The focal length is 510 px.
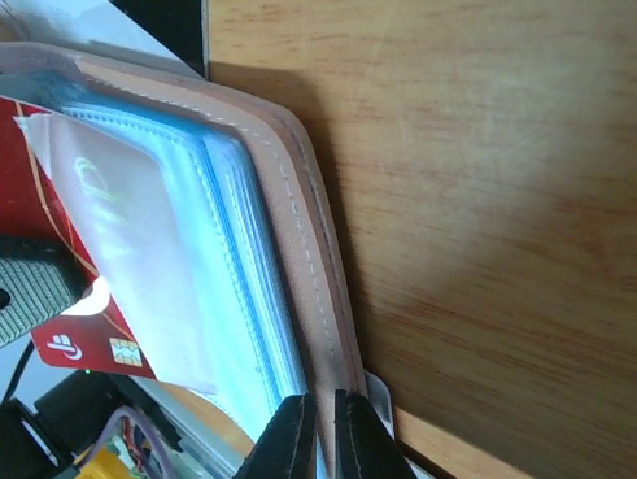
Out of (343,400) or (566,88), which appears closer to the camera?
(566,88)

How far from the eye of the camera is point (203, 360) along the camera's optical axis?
0.12 m

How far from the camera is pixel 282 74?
0.06 meters

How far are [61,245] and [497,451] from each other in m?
0.11

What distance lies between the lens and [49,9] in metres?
0.10

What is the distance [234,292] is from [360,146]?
0.137 ft

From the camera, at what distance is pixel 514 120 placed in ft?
0.14

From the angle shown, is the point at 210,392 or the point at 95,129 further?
the point at 210,392

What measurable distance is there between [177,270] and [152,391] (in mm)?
309

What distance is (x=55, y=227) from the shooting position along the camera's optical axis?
120 mm

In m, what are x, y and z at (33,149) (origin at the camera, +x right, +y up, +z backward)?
(-0.058, 0.018, -0.104)

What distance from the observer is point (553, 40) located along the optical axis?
0.04m

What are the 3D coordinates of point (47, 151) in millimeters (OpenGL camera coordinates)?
(-54, 18, -102)

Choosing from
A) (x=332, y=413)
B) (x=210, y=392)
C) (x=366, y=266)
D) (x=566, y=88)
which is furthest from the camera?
(x=210, y=392)

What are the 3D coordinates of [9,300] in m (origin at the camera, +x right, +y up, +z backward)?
(-0.075, -0.015, -0.124)

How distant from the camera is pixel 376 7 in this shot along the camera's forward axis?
47 mm

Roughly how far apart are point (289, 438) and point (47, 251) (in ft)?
0.27

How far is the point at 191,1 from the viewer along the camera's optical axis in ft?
0.21

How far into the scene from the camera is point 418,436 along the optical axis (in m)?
0.10

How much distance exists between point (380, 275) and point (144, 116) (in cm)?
4.4

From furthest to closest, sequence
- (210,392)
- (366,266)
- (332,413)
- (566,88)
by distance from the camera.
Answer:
(210,392), (332,413), (366,266), (566,88)

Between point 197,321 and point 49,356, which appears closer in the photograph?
point 197,321

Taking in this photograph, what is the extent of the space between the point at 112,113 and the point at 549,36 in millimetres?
69
